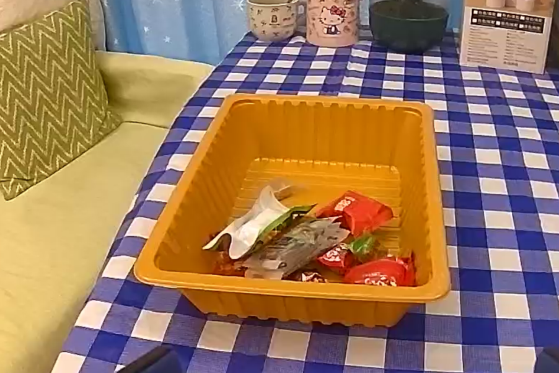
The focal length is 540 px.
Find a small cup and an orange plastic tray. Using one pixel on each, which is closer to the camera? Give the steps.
Small cup: pixel (271, 17), depth ~ 81.0 cm
Orange plastic tray: pixel (317, 125), depth ~ 54.3 cm
Comparison: 54.3 < 81.0
Closer to the camera: orange plastic tray
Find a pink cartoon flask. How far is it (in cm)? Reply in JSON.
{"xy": [332, 1], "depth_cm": 78.5}
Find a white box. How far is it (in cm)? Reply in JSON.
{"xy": [508, 6], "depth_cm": 71.3}
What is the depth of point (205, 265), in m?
0.43
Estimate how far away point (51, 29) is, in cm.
104.9
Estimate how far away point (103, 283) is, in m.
0.42
